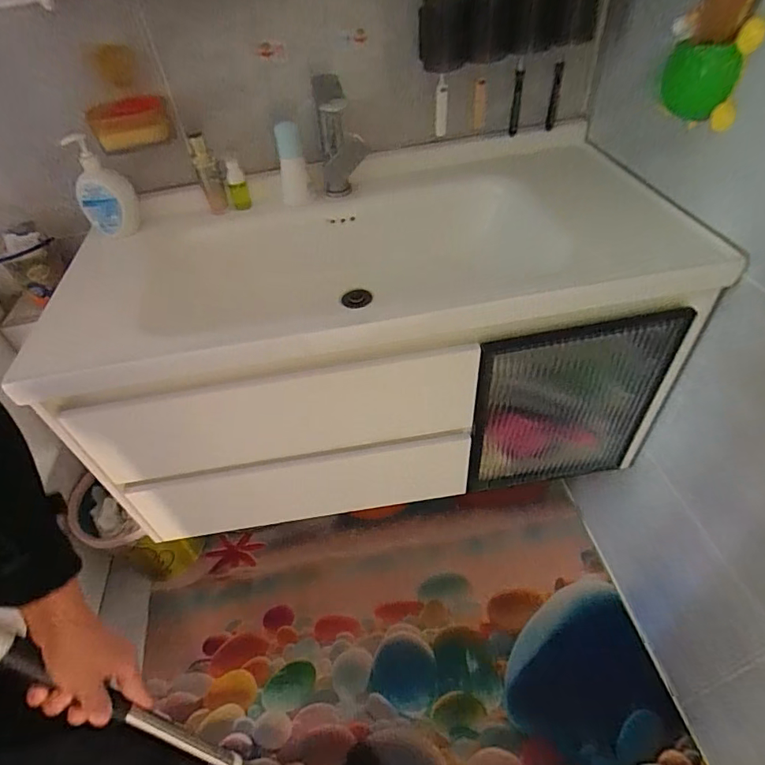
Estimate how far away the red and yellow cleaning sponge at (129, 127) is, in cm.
80.2
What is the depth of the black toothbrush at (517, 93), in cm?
83.8
